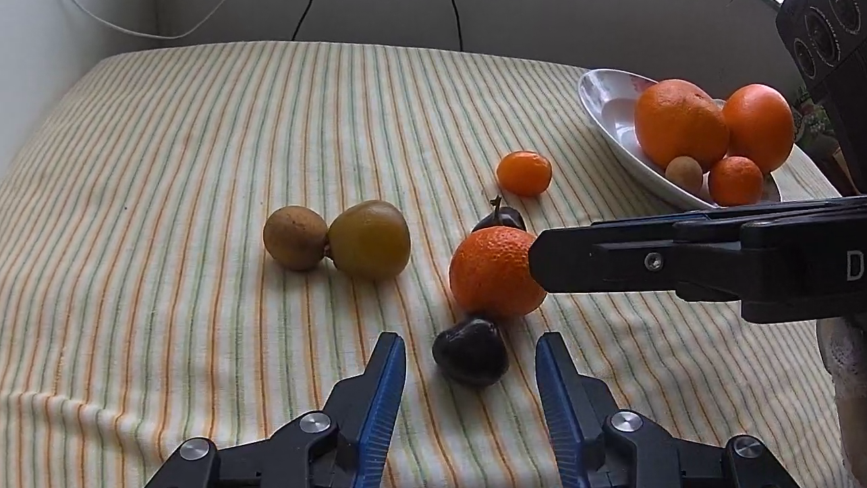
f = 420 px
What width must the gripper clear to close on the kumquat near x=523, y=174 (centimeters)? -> 3.0cm.
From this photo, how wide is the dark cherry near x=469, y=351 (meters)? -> 0.023m.
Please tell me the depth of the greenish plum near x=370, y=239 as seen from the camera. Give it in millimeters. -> 150mm.
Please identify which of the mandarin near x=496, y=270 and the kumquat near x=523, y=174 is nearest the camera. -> The mandarin.
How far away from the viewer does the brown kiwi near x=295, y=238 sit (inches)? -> 5.9in.
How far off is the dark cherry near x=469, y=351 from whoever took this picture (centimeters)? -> 13.1cm.
